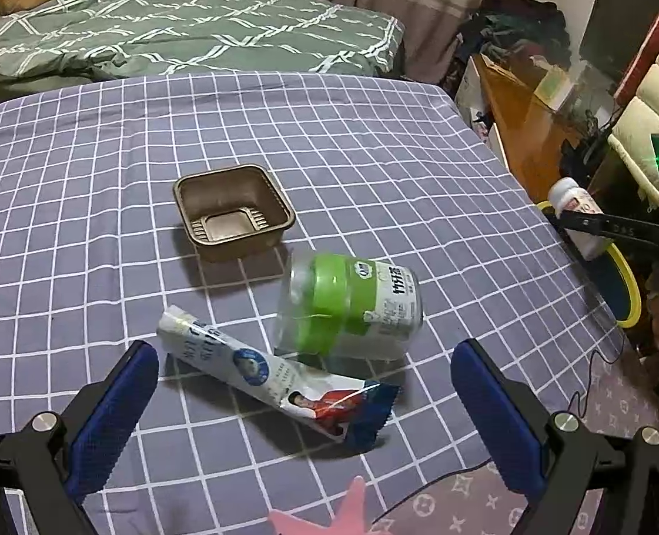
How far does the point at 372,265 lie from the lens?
19.4 centimetres

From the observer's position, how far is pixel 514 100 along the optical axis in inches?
50.57

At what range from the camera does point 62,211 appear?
8.83 inches

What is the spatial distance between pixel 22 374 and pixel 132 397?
0.448ft

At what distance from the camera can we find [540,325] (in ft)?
0.836

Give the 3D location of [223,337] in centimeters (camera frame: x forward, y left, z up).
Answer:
(16.3, 4.9, -3.3)

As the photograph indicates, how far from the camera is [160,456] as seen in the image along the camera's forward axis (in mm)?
145

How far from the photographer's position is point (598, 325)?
0.892ft

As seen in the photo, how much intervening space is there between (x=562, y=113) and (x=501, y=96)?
44.4 cm

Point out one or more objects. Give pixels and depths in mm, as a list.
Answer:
- checked purple bedspread (67,224): 218 mm
- brown tray (233,211): 261 mm

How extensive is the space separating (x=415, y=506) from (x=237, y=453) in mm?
97

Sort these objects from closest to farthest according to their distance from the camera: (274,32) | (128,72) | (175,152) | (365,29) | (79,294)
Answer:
(79,294) → (175,152) → (128,72) → (274,32) → (365,29)

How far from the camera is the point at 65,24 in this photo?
1.052 m

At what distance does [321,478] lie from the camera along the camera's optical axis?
0.521 ft

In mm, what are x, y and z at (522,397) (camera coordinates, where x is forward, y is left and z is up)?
(78, -49, -33)

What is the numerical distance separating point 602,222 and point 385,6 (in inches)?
114.44

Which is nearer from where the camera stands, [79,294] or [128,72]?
[79,294]

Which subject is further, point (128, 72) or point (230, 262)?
point (128, 72)
